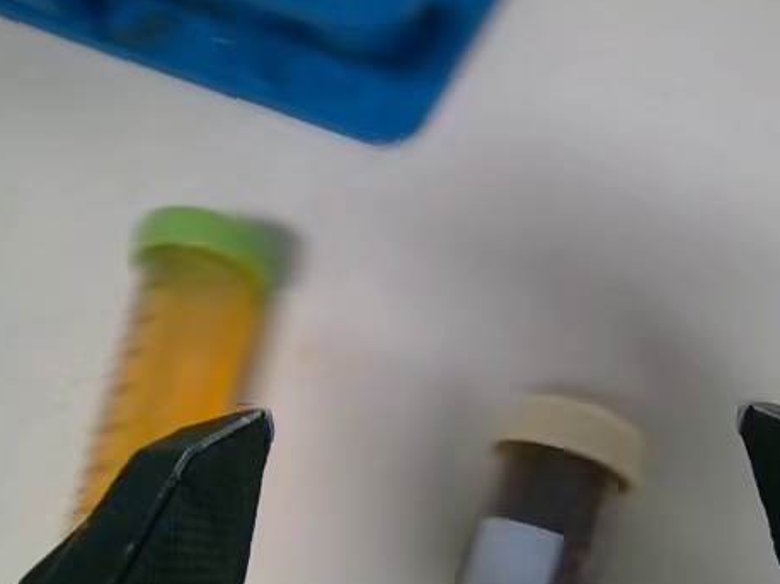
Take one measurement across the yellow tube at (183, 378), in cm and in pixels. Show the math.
Physical size ≈ 2.8 cm
Edge pixels: (117, 363), (237, 391)
Size in pixels = √((237 − 117)² + (391 − 363)²) = 123 px
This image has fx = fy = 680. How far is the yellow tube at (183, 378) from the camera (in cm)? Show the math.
Distance from the camera = focal length × physical size / size in pixels = 680 × 2.8 / 123 = 15.5 cm
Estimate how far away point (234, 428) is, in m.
0.087
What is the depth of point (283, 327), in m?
0.183
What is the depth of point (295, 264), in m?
0.192
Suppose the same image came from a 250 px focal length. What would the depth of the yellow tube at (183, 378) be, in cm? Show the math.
Distance from the camera = focal length × physical size / size in pixels = 250 × 2.8 / 123 = 5.7 cm
